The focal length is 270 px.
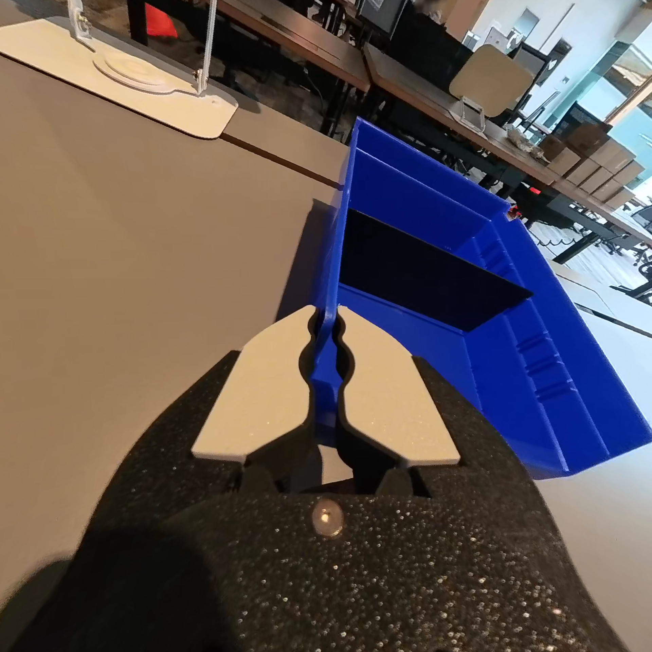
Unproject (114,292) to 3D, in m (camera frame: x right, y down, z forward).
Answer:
(-0.144, -0.023, 0.187)

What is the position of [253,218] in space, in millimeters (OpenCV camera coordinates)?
(-76, -113, 289)

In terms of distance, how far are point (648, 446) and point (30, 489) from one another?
2.004 feet

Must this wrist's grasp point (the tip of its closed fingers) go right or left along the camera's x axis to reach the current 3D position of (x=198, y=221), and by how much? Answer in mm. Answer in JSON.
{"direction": "left", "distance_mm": 118}

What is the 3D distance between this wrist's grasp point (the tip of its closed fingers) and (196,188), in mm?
229

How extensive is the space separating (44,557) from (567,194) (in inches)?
95.23

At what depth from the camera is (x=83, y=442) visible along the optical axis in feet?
0.45

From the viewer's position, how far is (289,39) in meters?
1.15

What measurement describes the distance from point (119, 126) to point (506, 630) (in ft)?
1.39

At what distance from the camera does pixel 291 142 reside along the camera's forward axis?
426 mm

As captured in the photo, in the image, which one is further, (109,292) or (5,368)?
(109,292)

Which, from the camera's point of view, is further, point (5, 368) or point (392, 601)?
point (5, 368)

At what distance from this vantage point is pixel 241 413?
0.235 ft

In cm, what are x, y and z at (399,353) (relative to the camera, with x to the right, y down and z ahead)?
(2.5, 0.9, 9.4)

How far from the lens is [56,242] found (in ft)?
0.62

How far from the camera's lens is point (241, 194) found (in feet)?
1.00

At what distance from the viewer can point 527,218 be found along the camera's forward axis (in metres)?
2.30

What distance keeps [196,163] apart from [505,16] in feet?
25.31

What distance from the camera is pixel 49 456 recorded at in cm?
13.1

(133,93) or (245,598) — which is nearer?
(245,598)

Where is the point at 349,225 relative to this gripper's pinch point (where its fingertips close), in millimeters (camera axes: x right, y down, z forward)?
(19, -71, 79)

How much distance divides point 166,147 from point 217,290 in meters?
0.20

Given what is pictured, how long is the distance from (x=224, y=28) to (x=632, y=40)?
23.940 feet

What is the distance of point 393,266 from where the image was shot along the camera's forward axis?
0.25 metres

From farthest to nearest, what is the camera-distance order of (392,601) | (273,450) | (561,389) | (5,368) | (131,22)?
(131,22)
(561,389)
(5,368)
(273,450)
(392,601)

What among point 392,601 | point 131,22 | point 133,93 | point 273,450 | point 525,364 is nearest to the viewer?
point 392,601

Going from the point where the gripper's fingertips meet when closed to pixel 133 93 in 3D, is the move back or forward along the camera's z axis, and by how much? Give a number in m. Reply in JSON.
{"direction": "forward", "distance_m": 0.177}
